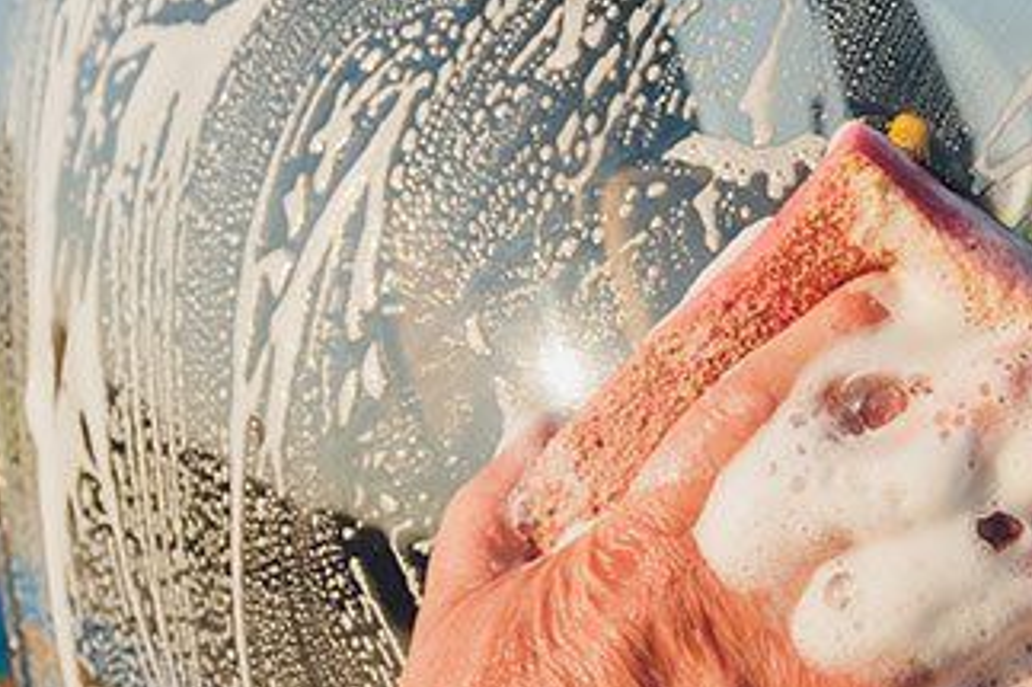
<question>Checking: how far is pixel (896, 222) from the wet sponge at pixel (765, 301) (millimetres)?</question>
<answer>Approx. 32 millimetres.</answer>
<question>In terms of distance from the camera, does the wet sponge at pixel (765, 301) exceed pixel (365, 167)? (Y/N)</question>
<answer>N.</answer>
<question>If you measured straight from pixel (758, 538) to pixel (956, 97) with a ruler, what would you get (millimetres)?</question>
<answer>Approx. 111 millimetres.</answer>
<question>Quick one: depth of pixel (956, 97) (millimetres)?</question>
<answer>Approx. 425 millimetres.</answer>
